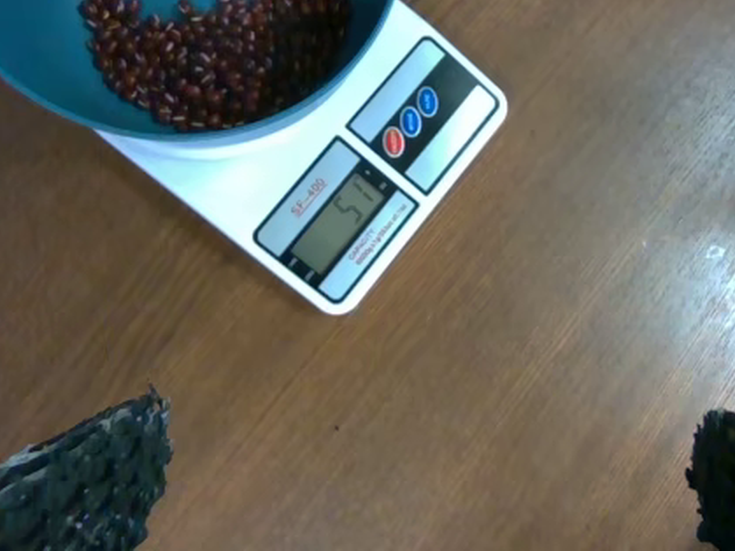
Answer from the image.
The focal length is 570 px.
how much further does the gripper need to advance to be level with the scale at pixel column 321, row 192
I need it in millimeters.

About 198mm.

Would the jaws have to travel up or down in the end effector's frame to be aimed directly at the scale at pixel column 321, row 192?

Down.

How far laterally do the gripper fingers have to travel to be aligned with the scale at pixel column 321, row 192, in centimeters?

Left 6.0cm.

